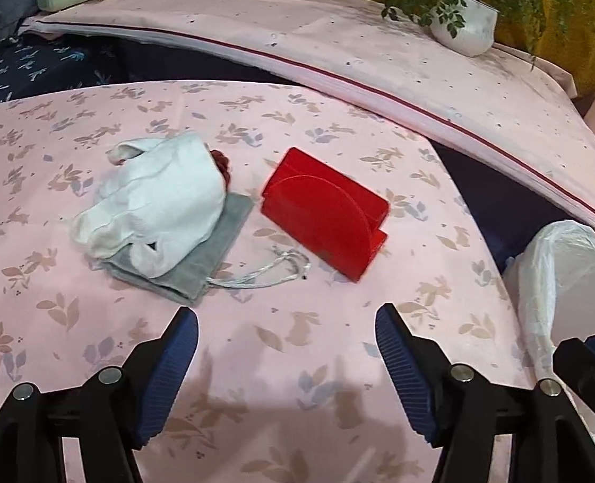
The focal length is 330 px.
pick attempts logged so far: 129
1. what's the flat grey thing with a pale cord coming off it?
It looks like a fabric drawstring pouch.
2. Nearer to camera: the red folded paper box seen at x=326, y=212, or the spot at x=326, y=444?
The spot at x=326, y=444
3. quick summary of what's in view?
A black two-fingered gripper faces a pink leaf-print surface holding a few small items, with a lined bin at the right and a potted plant behind.
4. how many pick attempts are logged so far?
129 pick attempts
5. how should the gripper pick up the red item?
Gently, so it doesn't get crushed
